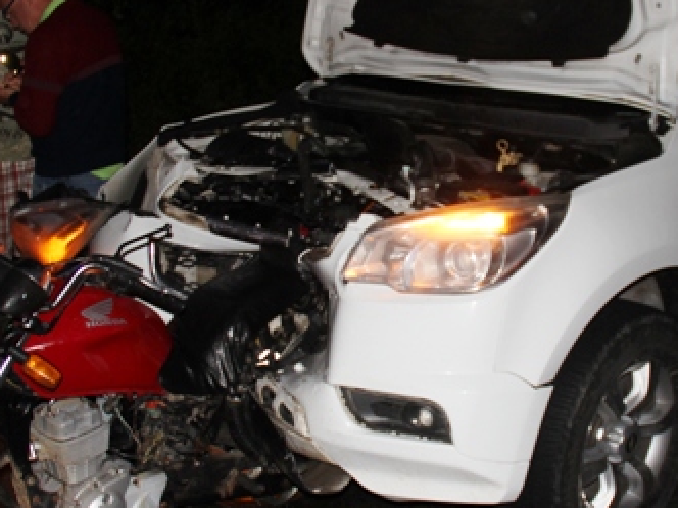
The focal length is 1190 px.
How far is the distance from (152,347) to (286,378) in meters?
0.41

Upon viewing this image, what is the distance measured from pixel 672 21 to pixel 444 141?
93 centimetres

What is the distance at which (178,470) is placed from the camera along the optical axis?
148 inches

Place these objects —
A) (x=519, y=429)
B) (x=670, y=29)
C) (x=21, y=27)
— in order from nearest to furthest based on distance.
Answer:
1. (x=519, y=429)
2. (x=670, y=29)
3. (x=21, y=27)

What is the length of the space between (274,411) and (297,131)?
1.53 meters

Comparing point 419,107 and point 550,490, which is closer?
point 550,490

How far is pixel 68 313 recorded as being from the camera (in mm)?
3461

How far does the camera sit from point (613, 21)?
4194mm

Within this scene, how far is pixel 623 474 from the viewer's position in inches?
158

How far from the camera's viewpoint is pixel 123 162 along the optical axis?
5.57 metres

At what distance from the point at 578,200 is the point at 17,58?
3181 mm

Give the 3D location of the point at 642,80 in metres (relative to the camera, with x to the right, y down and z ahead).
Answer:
(1.06, -0.61, 4.13)

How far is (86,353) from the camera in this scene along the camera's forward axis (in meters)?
3.43

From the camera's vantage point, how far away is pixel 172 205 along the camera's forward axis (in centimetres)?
423

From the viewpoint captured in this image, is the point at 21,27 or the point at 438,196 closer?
the point at 438,196

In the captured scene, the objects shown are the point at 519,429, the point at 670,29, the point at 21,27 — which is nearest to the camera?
the point at 519,429

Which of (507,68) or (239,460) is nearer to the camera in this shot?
(239,460)

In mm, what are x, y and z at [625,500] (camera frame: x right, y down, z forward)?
(982, 846, 4044)

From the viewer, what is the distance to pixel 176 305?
3.53 metres

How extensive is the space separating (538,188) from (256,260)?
1.00 meters

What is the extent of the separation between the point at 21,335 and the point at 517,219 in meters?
1.42

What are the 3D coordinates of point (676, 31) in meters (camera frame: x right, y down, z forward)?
(1.16, -0.77, 4.04)

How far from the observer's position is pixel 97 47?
17.1ft
